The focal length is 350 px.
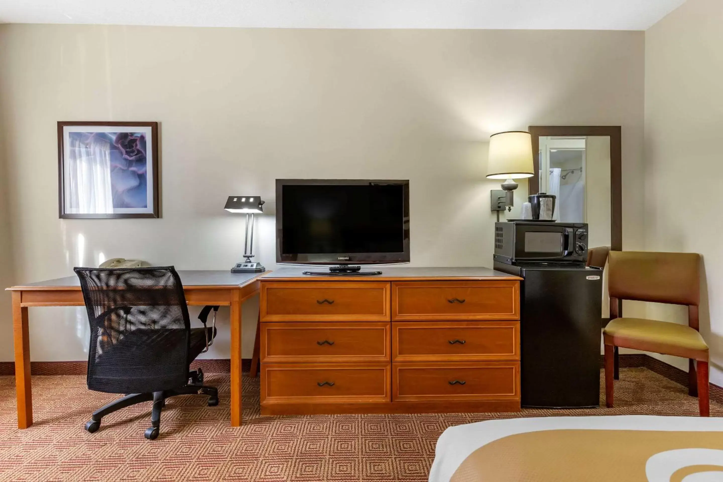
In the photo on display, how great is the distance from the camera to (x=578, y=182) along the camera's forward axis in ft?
8.74

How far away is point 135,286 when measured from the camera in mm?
1791

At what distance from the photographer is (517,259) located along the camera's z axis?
7.22ft

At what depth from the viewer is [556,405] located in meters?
2.12

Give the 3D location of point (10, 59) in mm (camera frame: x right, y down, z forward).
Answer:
(-2605, -1345, 2586)

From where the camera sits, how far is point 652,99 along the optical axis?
2.66 metres

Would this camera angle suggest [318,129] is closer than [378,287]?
No

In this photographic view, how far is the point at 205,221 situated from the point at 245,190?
0.38m

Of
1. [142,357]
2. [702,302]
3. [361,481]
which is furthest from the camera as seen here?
[702,302]

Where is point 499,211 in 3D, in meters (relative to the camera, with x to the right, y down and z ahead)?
(1.07, -0.23, 2.71)

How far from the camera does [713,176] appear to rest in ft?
7.25

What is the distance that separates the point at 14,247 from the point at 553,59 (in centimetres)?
434

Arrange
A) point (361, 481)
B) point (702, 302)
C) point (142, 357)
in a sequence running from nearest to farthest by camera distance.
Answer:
point (361, 481) < point (142, 357) < point (702, 302)

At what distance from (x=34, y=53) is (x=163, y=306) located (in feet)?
7.70

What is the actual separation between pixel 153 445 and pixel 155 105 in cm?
229

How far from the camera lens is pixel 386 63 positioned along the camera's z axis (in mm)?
2668

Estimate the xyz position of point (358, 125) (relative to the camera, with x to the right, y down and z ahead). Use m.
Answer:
(-0.02, -0.89, 2.67)

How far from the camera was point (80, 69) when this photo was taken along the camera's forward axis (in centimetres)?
261

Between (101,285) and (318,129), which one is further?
(318,129)

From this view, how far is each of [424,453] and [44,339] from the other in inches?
114

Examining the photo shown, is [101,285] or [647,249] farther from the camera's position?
[647,249]

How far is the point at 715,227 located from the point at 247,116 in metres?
3.25

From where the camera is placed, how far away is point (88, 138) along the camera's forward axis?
2598mm
